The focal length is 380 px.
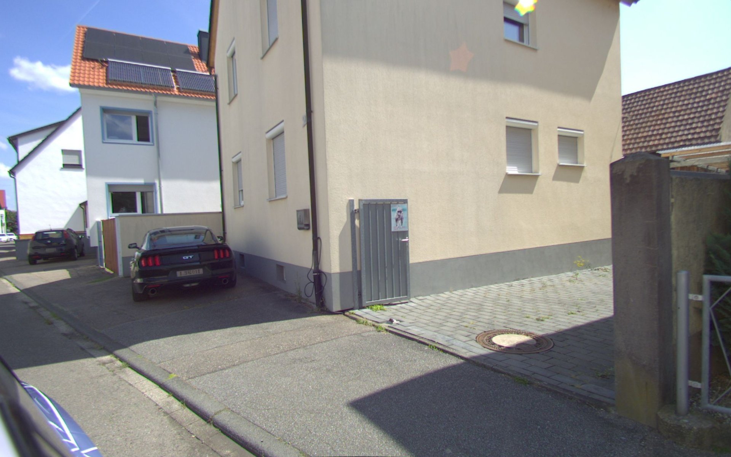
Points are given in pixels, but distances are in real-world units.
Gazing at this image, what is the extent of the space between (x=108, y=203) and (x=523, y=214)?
14933 millimetres

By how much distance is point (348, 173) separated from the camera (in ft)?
18.5

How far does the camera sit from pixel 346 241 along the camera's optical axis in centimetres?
566

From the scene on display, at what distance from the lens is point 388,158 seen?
602cm

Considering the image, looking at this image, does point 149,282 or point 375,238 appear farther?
point 149,282

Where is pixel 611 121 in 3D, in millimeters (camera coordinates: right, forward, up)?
(6358, 9586, 2595)

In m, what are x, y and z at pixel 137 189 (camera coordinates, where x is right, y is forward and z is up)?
(-9.00, 15.38, 1.47)

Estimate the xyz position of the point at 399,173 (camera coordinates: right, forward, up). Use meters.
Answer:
(0.64, 6.13, 0.84)

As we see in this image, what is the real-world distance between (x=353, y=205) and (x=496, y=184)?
3.22 meters

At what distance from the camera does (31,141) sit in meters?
24.8

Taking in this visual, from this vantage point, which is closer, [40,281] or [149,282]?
[149,282]

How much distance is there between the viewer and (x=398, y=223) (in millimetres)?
5976

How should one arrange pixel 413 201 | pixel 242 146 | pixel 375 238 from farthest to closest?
pixel 242 146 → pixel 413 201 → pixel 375 238

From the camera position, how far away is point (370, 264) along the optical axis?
18.9 feet

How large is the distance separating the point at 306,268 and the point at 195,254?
2.18m

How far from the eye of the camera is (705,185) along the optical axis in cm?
1570

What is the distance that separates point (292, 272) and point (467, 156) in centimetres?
381

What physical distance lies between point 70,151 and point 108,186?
12.9m

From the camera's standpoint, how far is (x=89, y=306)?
7178mm

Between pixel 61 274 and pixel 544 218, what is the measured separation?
47.6 ft

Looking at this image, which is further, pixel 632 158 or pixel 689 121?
pixel 689 121

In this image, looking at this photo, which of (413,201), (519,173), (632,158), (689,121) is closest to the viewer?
(632,158)

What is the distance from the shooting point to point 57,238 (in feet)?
54.4
